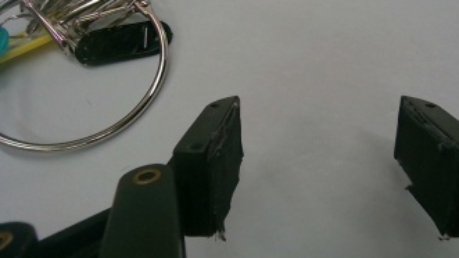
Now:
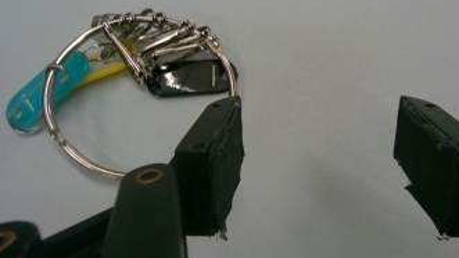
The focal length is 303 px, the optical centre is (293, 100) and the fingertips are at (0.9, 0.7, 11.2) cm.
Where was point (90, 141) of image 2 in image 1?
[15, 118]
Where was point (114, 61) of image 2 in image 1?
[40, 35]
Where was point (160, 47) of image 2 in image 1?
[84, 13]
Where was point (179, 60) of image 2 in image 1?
[109, 26]
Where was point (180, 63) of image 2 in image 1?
[110, 29]
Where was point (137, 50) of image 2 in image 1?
[59, 17]
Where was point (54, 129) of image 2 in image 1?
out of view
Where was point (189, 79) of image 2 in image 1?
[120, 45]
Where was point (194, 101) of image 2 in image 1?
[126, 67]
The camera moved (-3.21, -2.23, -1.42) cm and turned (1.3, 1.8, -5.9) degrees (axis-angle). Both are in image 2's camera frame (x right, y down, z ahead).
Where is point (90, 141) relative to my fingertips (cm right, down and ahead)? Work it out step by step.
In image 1: (15, 118)
Lens distortion: small
Without the rotation = (15, 118) rotated by (-1.3, -1.8, 5.9) degrees = (-4, 95)
Parallax in x = -4 - 90 = -94 px
Pixels from centre = -4 - 293 = -297 px
Depth = (focal length * move right - pixels from centre * move ahead) / parallax = (303 * (-3.21) - (-297) * (-1.42)) / (-94) = (-972.63 - 421.74) / (-94) = -1394.37 / (-94) = 14.8 cm
Right of the camera = (x - centre x) * depth / focal length = (90 - 293) * 14.8 / 303 = -9.9 cm
Down from the camera = (y - centre y) * depth / focal length = (141 - 100) * 14.8 / 303 = 2.0 cm
Offset = (right, down, depth) - fingertips = (-9.9, 2.0, 14.8) - (0.9, 0.7, 11.2) = (-10.8, 1.3, 3.6) cm
Would closing now pinch that exact spot? no
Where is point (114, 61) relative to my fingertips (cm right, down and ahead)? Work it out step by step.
In image 1: (40, 35)
Lens distortion: small
Without the rotation = (40, 35) rotated by (-1.3, -1.8, 5.9) degrees = (33, 14)
Parallax in x = 33 - 114 = -81 px
Pixels from centre = 33 - 293 = -260 px
Depth = (focal length * move right - pixels from centre * move ahead) / parallax = (303 * (-3.21) - (-260) * (-1.42)) / (-81) = (-972.63 - 369.2) / (-81) = -1341.83 / (-81) = 16.6 cm
Right of the camera: about -10.0 cm
Down from the camera: about -2.2 cm
Offset = (right, down, depth) - fingertips = (-10.0, -2.2, 16.6) - (0.9, 0.7, 11.2) = (-10.9, -2.9, 5.4) cm
Would closing now pinch that exact spot? no
